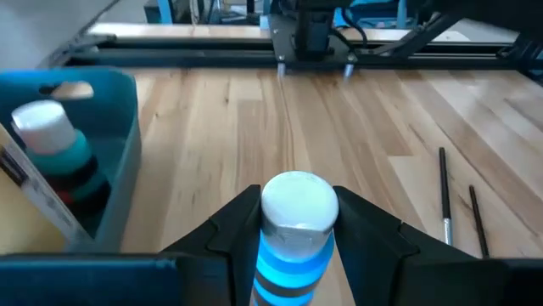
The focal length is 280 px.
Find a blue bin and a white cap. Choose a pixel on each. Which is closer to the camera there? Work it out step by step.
Blue bin: pixel (103, 114), depth: about 27.7 cm
White cap: pixel (42, 124), depth: about 16.1 cm
Compare the depths: 16.1 < 27.7
Closer: white cap
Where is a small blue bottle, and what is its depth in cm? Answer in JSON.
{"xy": [59, 152], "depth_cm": 17.3}
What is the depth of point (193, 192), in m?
0.255
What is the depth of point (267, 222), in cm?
9.0
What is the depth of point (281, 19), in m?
0.529
